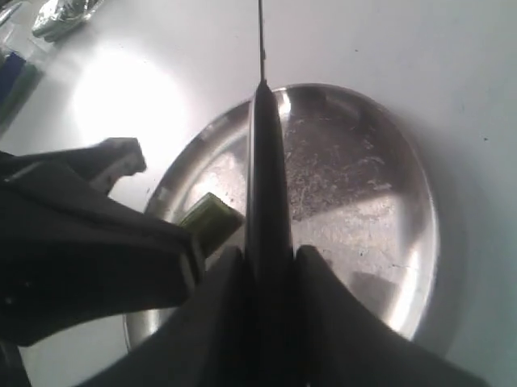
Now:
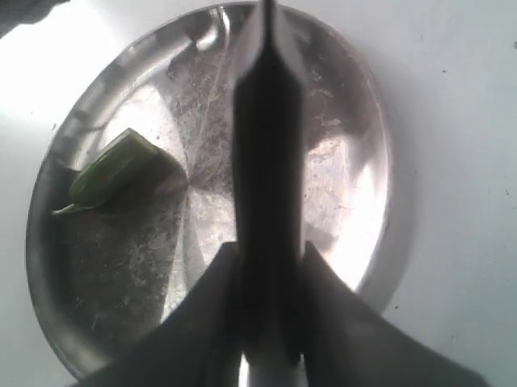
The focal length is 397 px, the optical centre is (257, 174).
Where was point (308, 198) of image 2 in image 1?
[364, 256]
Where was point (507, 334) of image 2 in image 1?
out of view
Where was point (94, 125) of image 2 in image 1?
[181, 189]
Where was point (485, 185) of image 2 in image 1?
out of view
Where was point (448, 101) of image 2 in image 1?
[490, 167]
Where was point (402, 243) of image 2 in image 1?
[452, 300]
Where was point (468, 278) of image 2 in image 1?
out of view
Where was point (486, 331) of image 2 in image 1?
out of view
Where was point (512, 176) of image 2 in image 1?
out of view
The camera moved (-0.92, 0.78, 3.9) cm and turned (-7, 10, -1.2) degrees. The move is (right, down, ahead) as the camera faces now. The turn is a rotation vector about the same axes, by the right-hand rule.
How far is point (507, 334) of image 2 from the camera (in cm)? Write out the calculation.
Same point in image 1: out of view, so can't triangulate
Depth by eye ≈ 17.8 cm
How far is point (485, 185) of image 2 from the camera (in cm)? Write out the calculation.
Same point in image 1: out of view, so can't triangulate
Depth by eye ≈ 20.5 cm
